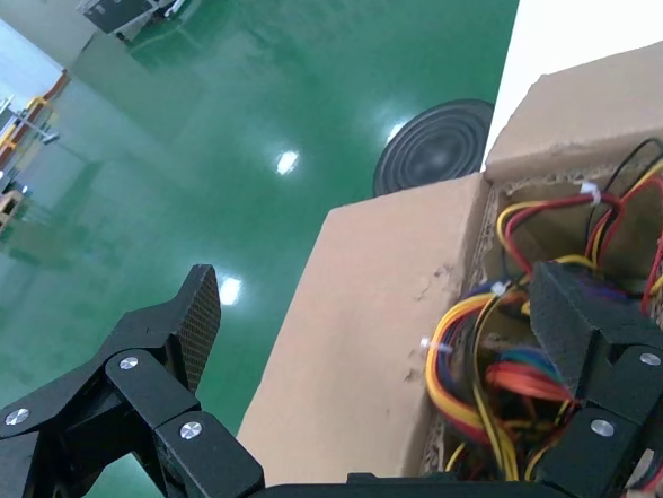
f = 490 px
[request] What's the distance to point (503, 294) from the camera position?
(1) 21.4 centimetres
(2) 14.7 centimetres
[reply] (1)
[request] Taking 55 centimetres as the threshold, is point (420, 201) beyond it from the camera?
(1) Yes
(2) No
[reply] (2)
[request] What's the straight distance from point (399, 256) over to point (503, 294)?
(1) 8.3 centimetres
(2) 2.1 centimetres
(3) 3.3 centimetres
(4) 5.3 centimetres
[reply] (1)
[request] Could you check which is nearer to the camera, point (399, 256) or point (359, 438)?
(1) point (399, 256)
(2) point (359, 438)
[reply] (2)
